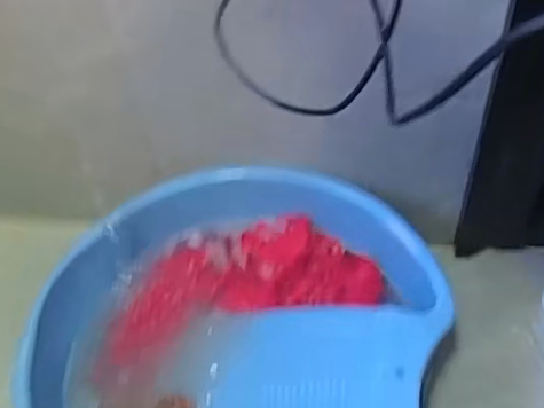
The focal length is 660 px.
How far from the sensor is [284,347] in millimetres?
767

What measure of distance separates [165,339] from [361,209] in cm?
29.5

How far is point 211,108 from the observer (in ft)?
2.585

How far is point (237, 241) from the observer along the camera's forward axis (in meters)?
0.881

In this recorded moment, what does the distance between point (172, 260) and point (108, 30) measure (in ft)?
0.993

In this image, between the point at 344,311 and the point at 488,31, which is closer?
the point at 488,31

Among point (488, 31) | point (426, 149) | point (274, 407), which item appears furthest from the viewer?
point (426, 149)

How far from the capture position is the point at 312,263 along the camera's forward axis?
851mm

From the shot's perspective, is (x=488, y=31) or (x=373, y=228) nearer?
(x=488, y=31)

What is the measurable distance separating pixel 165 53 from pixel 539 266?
0.569 meters

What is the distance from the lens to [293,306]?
31.96 inches

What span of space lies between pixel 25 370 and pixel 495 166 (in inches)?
24.78

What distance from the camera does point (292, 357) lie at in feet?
2.477

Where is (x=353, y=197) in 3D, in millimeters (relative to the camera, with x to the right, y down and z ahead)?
(103, -8, 831)

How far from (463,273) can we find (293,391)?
325 millimetres

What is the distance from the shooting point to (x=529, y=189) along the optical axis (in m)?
0.894

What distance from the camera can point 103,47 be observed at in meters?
0.717

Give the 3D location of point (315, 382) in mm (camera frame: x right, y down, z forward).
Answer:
(48, 195, 723)

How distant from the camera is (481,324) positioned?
869 millimetres

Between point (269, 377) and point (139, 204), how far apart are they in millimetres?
267

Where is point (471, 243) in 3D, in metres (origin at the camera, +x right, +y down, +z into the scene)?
(0.283, 0.056, 0.931)

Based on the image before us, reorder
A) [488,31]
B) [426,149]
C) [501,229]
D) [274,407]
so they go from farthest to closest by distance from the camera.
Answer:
[501,229], [426,149], [274,407], [488,31]

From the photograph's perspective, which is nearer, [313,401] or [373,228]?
[313,401]
